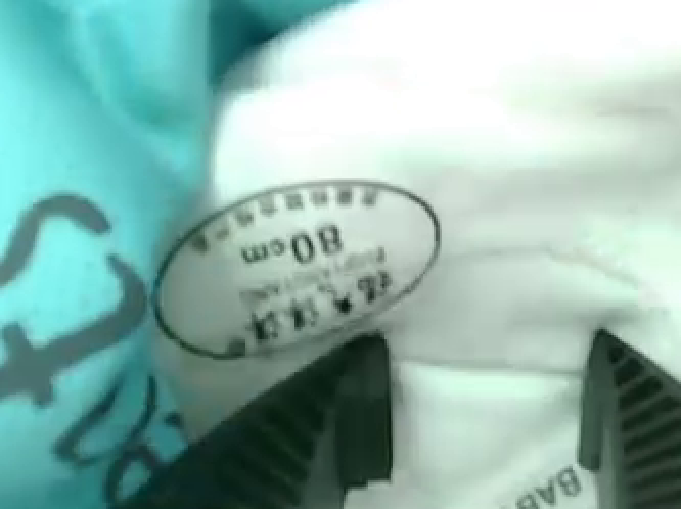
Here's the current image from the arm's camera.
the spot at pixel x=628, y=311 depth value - 11cm
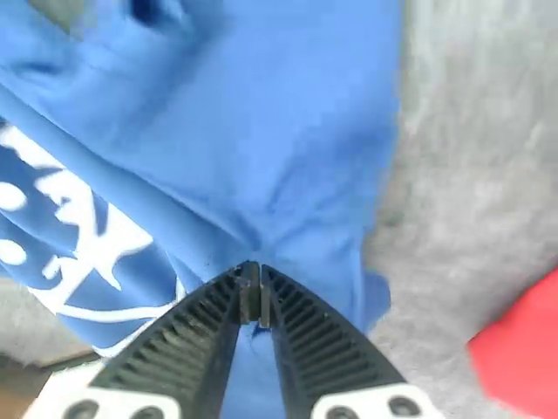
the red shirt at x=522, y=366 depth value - 18cm
